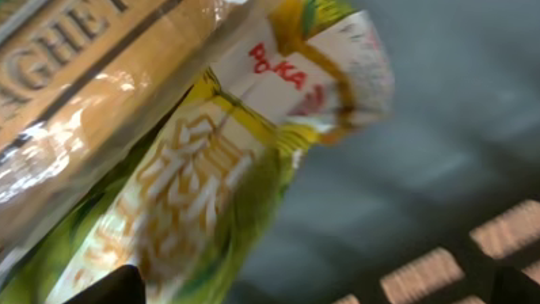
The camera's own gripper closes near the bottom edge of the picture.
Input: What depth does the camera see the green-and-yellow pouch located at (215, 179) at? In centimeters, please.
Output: 9.6 centimeters.
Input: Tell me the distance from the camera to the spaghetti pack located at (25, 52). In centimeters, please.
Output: Roughly 8.3 centimeters from the viewpoint.
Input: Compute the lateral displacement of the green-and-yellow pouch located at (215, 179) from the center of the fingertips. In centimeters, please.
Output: 1.9 centimeters left, roughly.
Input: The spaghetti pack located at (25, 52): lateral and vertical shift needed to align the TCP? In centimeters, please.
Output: Adjust 5.3 centimeters left and 5.0 centimeters up.
